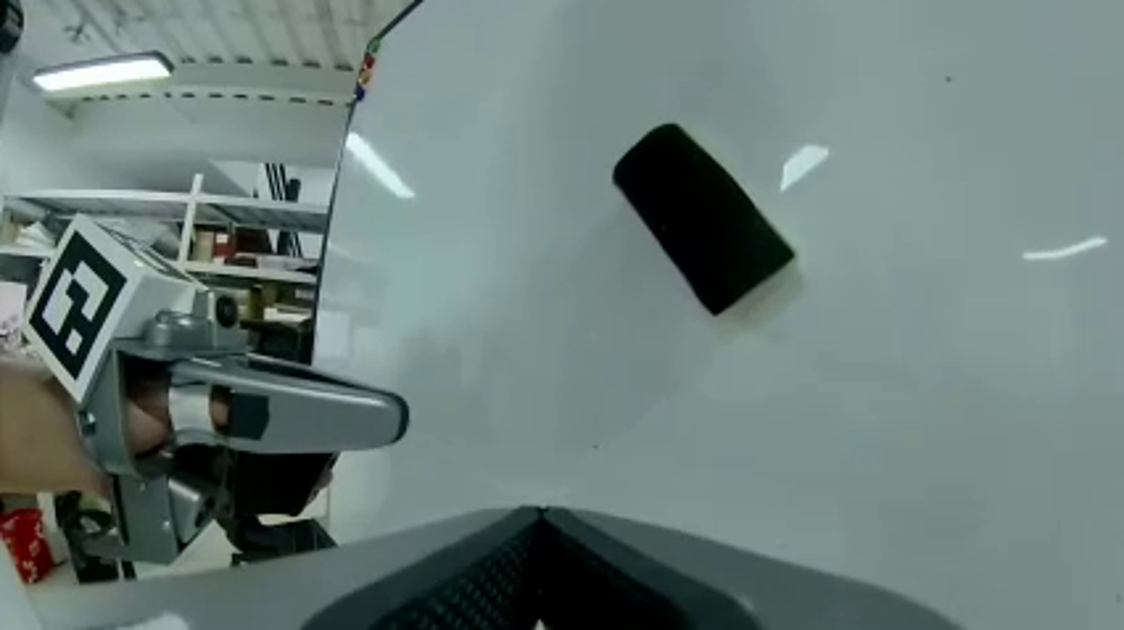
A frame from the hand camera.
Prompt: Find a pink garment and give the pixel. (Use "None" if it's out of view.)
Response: None

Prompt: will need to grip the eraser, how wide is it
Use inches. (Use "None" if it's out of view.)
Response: Approximately 2.3in

